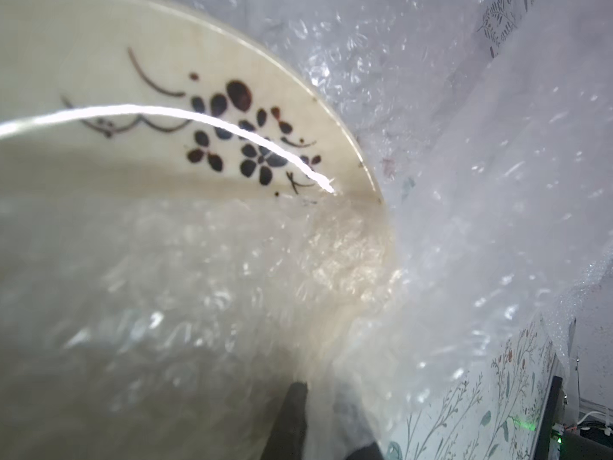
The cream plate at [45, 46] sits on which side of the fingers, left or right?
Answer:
Left.
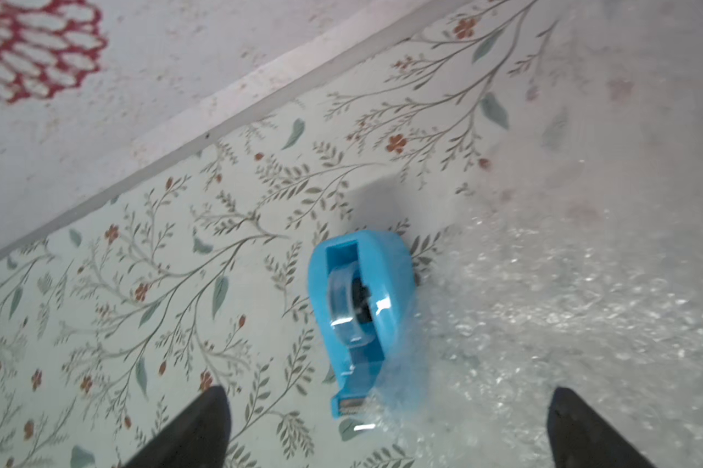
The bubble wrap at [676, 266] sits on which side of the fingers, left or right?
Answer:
Right.
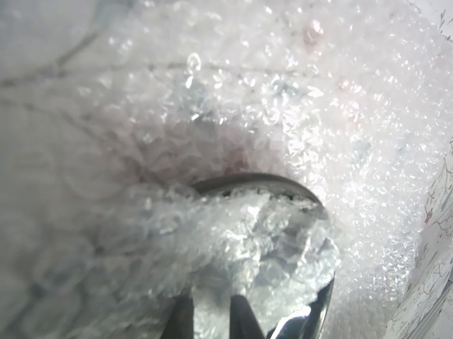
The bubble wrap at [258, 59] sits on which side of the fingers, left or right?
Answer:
Right.
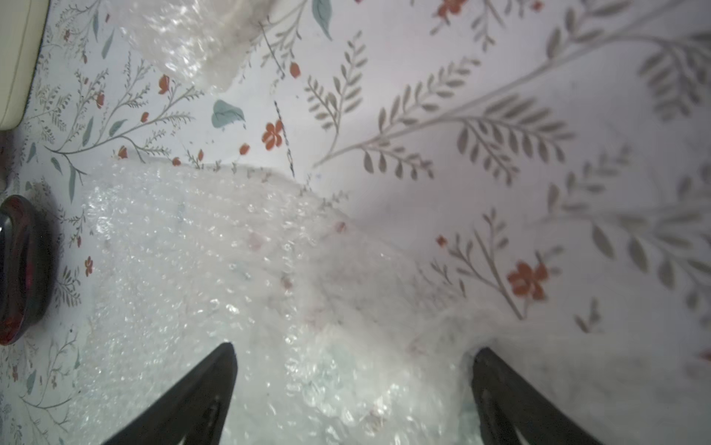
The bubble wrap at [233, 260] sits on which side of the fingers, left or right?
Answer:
Left.
